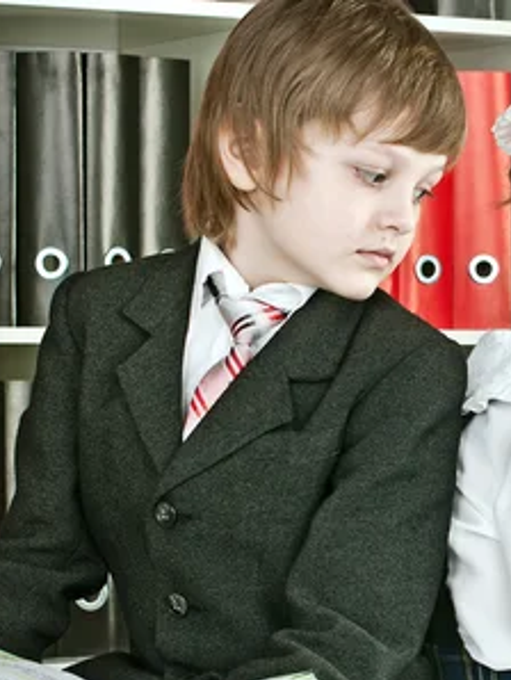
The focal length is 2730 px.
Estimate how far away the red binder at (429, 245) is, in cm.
328.4
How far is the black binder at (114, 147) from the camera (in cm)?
317.2
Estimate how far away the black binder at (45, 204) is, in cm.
314.3
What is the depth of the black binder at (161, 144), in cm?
319.8
